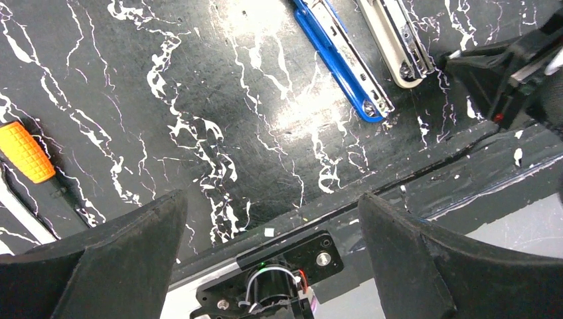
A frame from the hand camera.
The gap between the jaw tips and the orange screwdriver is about 11.0 in.
